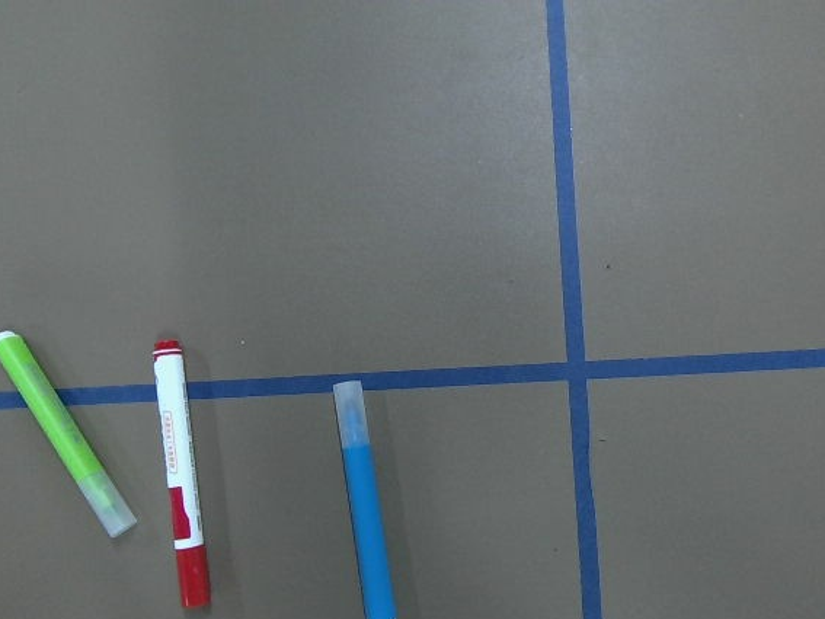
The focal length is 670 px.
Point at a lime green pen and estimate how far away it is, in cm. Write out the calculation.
Pixel: (12, 350)
Endpoints: (0, 332), (124, 531)
Apparent size = √((124 - 0)² + (531 - 332)²) = 234 px
Actual size ≈ 13.3 cm
Depth = focal length × actual size / apparent size = 670 × 13.3 / 234 = 38.1 cm
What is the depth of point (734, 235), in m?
0.37
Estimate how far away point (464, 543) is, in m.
0.36
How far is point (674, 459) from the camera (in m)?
0.36
